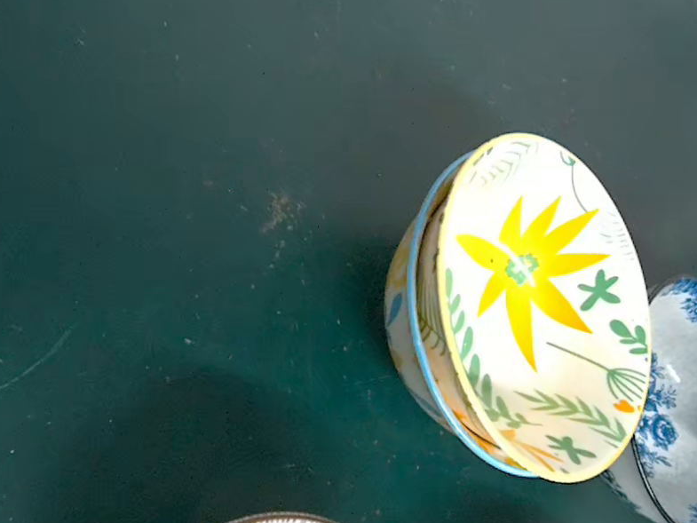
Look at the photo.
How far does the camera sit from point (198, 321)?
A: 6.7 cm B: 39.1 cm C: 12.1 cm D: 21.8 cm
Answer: D
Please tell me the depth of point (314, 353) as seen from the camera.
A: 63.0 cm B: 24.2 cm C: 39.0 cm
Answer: B
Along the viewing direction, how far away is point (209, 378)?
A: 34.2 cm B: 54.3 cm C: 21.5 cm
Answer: C
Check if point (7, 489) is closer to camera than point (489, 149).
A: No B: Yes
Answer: B
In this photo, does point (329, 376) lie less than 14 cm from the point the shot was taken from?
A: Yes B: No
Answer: B
